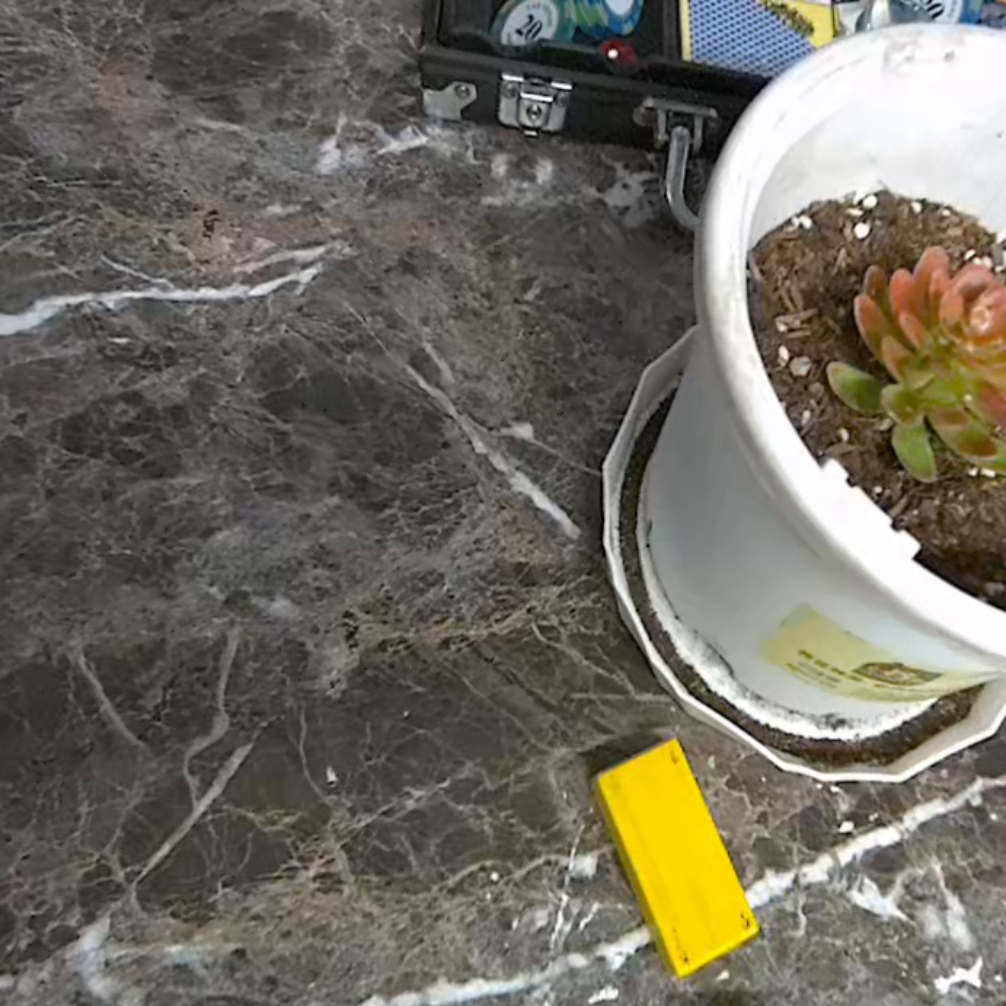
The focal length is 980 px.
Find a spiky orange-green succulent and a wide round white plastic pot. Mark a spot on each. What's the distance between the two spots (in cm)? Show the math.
Spiky orange-green succulent: pixel (973, 386), depth ~ 25.6 cm
Wide round white plastic pot: pixel (973, 120), depth ~ 27.6 cm
Offset across the image ~ 7.3 cm
Depth offset = 27.6 - 25.6 = 2.0 cm
Straight-line distance = sqrt(offset across the image**2 + depth offset**2) = sqrt(7.3**2 + 2.0**2) = 7.6 cm
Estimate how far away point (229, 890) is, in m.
0.28
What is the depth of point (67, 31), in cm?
36.8
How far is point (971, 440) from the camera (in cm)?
25.4
